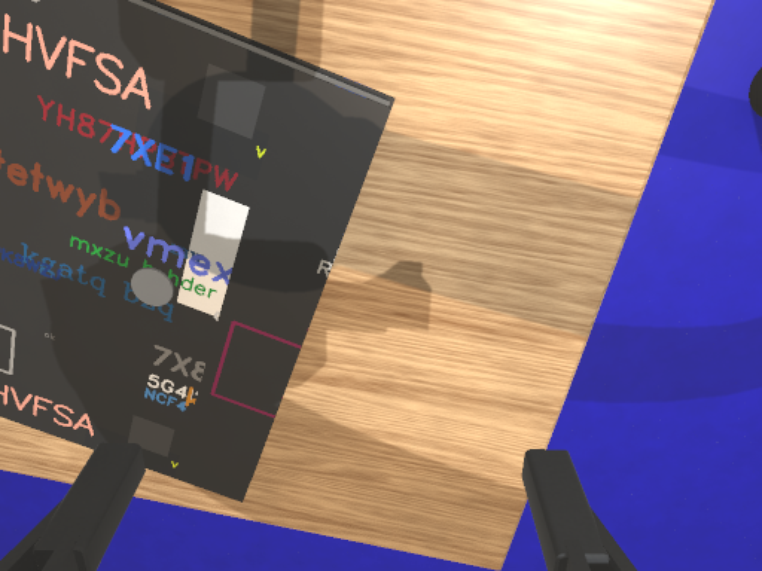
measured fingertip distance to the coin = 18.3 centimeters
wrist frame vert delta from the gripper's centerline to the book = up 1.3 centimeters
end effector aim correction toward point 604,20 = right 9.1 centimeters; up 8.3 centimeters
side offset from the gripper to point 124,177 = left 9.9 centimeters
